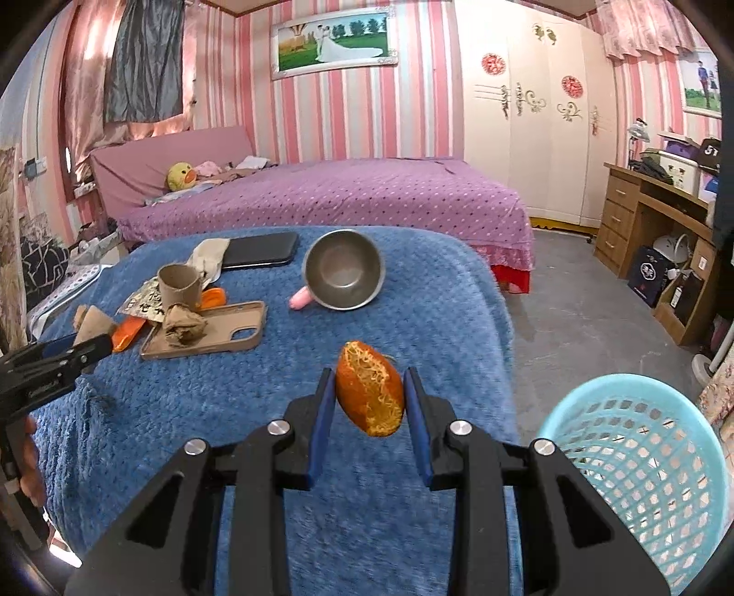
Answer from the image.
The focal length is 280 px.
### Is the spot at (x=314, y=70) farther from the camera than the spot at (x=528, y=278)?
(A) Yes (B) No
(A) Yes

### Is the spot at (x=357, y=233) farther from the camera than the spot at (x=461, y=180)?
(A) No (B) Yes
(A) No

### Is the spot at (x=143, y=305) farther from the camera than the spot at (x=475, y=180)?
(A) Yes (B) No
(B) No

